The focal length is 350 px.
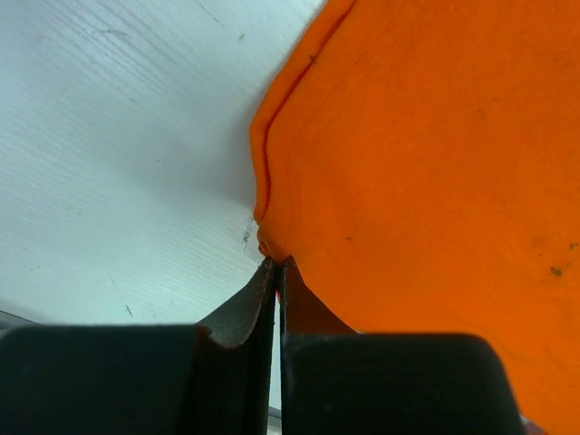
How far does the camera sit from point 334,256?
18.0 cm

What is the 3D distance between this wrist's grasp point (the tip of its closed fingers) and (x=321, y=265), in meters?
0.039

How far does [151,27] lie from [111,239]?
9.6 cm

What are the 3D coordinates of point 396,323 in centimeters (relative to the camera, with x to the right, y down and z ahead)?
(6.0, 6.1, 21.0)

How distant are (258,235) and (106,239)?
7.2 centimetres

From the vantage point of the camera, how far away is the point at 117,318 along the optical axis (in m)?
0.194

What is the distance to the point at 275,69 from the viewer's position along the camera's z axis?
0.136 meters

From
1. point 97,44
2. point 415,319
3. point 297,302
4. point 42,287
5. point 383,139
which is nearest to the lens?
point 297,302

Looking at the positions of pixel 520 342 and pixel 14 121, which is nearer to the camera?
pixel 14 121

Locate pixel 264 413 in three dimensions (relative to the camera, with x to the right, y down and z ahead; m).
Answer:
(-0.007, 0.042, 0.076)

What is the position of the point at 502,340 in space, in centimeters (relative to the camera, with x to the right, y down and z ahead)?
(13.5, 7.8, 22.8)

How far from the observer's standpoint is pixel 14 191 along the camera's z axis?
0.482 ft

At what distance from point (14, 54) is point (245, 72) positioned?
0.260 feet

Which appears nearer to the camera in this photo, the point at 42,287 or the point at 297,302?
the point at 297,302

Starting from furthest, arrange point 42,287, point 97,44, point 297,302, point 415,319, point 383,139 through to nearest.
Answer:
point 415,319, point 42,287, point 383,139, point 97,44, point 297,302

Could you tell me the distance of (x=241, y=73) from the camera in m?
0.135

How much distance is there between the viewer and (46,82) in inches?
4.99

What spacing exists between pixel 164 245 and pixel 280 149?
7.5 cm

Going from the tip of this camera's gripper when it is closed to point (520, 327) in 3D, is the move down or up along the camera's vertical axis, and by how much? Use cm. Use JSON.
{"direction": "down", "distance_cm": 4.4}

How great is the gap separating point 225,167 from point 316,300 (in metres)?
0.081

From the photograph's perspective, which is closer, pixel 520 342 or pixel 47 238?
pixel 47 238

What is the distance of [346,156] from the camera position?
153 millimetres

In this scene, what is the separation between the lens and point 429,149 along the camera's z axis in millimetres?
154

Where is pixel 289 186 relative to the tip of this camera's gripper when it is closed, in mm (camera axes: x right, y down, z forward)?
(5, -39, 8)

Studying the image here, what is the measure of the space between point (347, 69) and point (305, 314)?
0.096 metres

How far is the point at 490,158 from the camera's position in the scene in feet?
0.522

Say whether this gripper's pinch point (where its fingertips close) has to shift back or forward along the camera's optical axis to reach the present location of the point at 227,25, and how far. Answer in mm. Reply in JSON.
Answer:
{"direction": "back", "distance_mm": 23}
